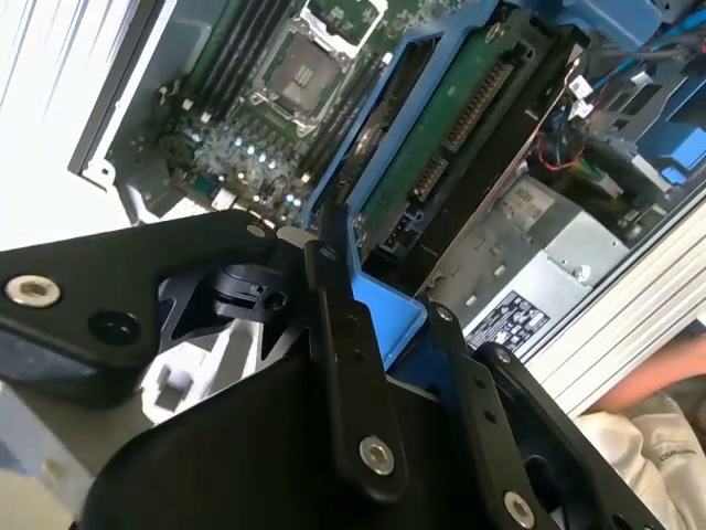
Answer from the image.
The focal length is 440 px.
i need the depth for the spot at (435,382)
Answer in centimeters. The spot at (435,382) is at a depth of 10 cm.
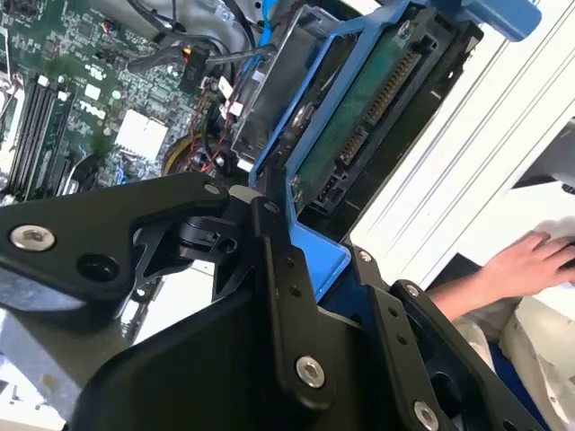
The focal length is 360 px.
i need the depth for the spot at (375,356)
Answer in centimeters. The spot at (375,356) is at a depth of 8 cm.
